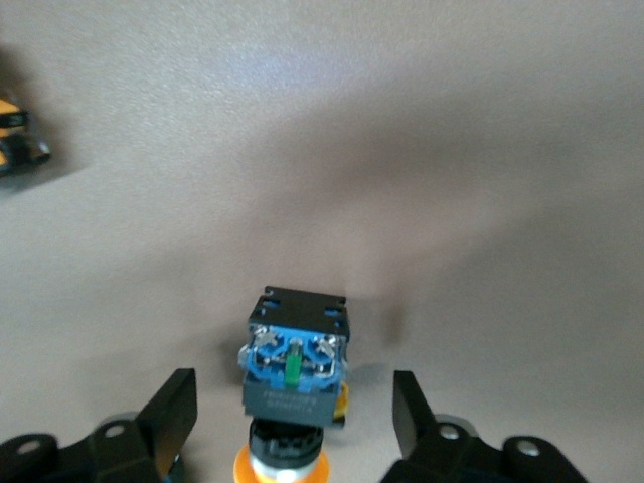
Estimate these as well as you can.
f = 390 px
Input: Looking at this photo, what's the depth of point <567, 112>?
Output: 0.125 m.
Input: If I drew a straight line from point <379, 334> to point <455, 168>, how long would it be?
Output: 0.070 m.
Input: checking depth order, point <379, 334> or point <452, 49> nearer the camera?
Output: Point <452, 49>.
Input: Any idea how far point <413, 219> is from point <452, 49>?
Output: 0.056 m.
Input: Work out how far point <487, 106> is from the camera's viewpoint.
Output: 0.126 m.
